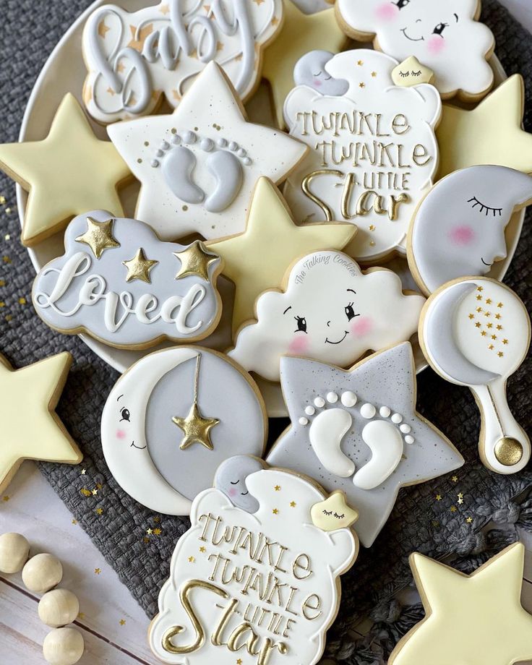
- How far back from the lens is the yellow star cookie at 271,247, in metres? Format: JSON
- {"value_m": 0.510}
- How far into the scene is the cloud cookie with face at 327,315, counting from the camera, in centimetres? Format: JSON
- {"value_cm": 50.4}
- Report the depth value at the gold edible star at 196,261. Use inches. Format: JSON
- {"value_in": 19.8}
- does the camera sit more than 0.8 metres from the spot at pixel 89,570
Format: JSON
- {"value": false}
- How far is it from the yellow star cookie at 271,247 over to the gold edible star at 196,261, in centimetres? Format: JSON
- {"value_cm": 3.7}
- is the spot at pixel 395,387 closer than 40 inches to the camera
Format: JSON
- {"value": true}
